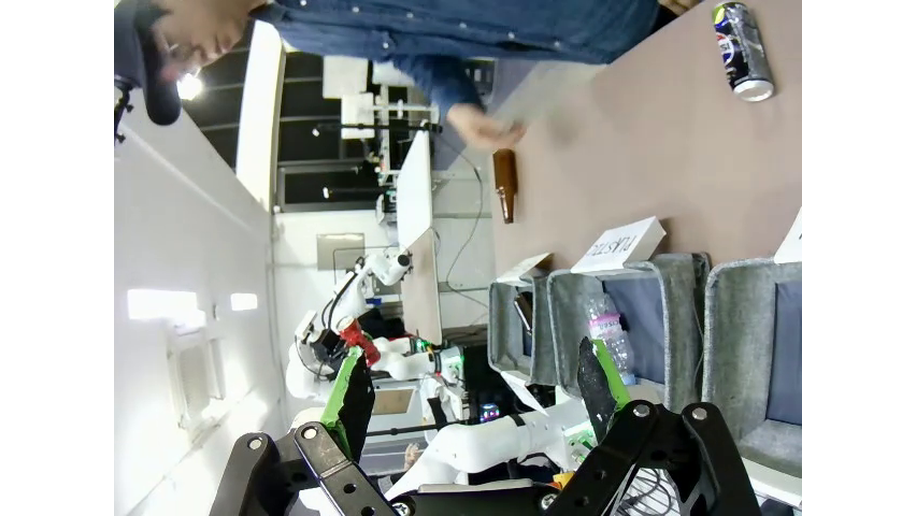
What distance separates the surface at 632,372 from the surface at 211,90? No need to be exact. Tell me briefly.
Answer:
~5.48 m
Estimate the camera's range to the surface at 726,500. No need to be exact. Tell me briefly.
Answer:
The depth is 0.06 m.
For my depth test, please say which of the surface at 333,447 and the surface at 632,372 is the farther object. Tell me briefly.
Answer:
The surface at 632,372 is deeper.
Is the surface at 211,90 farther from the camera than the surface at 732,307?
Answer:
yes
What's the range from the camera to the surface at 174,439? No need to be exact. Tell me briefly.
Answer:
The depth is 1.93 m.
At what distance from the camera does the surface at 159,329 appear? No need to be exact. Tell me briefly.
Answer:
I'd say 2.03 m.
